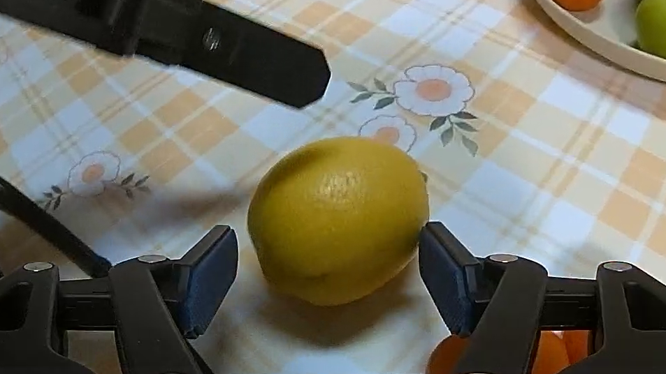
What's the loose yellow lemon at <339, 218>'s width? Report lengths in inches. 2.0 inches
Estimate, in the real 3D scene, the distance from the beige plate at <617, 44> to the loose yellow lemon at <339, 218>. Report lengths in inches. 7.1 inches
